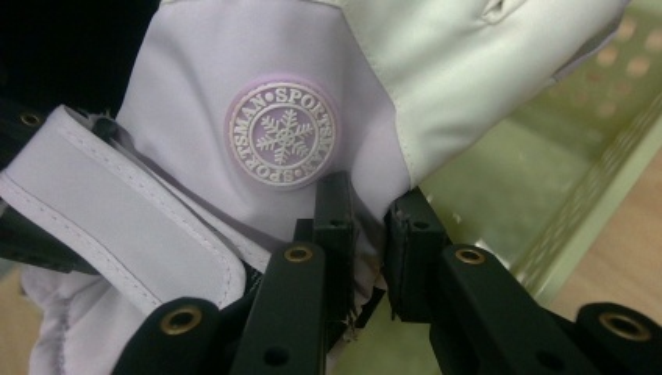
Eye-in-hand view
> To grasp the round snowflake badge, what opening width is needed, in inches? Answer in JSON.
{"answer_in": 1.0}
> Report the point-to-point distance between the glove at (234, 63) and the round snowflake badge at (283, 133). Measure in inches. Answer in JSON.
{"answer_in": 0.8}
